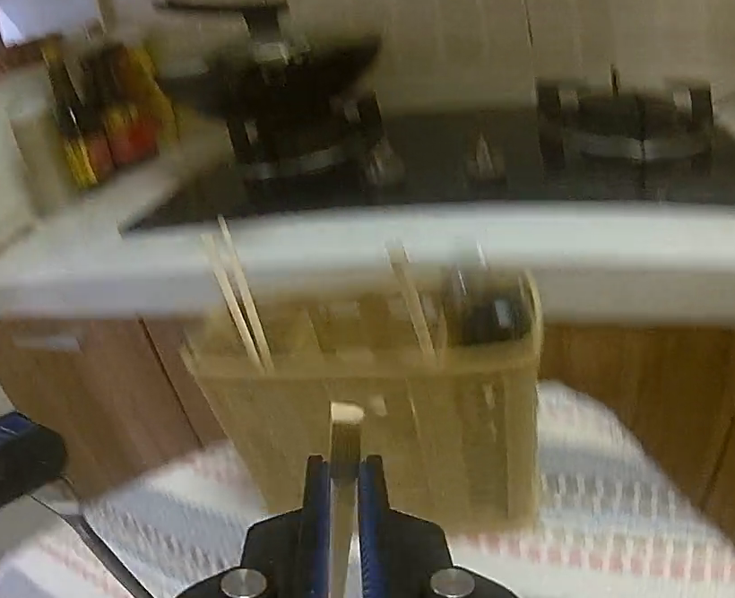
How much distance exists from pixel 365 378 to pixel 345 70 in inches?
18.66

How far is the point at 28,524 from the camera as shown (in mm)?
769

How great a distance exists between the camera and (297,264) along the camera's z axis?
43.7cm

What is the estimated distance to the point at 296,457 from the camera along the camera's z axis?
30.6 centimetres

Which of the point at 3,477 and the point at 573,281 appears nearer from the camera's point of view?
the point at 3,477

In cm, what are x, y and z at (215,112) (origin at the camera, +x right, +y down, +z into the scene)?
(-18.3, -23.1, 63.1)

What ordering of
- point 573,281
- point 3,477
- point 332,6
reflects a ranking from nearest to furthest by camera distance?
point 3,477, point 573,281, point 332,6

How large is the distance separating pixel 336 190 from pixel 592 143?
28.1 centimetres

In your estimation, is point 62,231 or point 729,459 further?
point 62,231

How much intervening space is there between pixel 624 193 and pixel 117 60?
0.865 metres

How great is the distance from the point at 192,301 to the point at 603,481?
1.232 ft

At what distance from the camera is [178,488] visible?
0.397 m

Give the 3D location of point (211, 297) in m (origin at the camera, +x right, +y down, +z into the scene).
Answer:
(-0.138, -0.003, 0.478)

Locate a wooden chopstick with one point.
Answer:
[343, 506]

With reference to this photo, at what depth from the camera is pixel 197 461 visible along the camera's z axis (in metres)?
0.420

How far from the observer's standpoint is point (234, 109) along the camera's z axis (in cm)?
61.7

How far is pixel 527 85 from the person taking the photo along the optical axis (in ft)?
2.792

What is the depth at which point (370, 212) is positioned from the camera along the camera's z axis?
0.492 meters
